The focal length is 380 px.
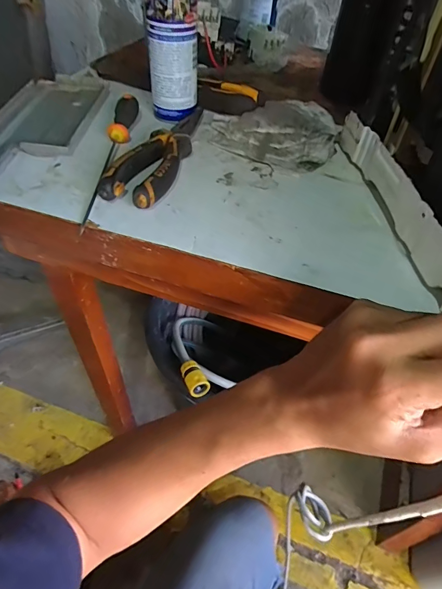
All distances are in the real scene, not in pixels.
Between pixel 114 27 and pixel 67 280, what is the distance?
95.4 cm

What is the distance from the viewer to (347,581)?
0.77 metres

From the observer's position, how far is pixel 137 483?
302 mm

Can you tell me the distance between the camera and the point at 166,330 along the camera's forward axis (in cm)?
82.6

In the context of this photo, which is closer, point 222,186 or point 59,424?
point 222,186

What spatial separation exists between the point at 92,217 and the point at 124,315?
924 mm

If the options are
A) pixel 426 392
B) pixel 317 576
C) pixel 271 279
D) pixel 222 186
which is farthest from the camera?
pixel 317 576

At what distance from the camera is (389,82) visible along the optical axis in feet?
1.21

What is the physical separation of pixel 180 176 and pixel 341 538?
2.733ft

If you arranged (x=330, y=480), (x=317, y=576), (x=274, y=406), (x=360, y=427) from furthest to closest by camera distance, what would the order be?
1. (x=330, y=480)
2. (x=317, y=576)
3. (x=274, y=406)
4. (x=360, y=427)

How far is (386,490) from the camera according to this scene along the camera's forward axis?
0.89 metres

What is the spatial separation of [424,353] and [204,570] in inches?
21.93

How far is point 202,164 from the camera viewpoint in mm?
390

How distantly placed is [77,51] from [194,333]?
0.92 metres

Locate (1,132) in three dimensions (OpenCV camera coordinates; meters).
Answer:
(-0.232, -0.171, 0.403)

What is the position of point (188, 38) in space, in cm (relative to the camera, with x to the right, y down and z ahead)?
(-3.3, -26.3, 39.1)

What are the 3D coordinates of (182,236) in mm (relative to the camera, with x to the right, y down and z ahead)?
(-31, -48, 310)

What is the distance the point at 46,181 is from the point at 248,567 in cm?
63.3

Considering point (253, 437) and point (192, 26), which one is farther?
point (192, 26)

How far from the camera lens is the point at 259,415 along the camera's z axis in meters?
0.27

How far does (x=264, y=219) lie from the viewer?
1.085 feet

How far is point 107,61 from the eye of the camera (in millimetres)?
558
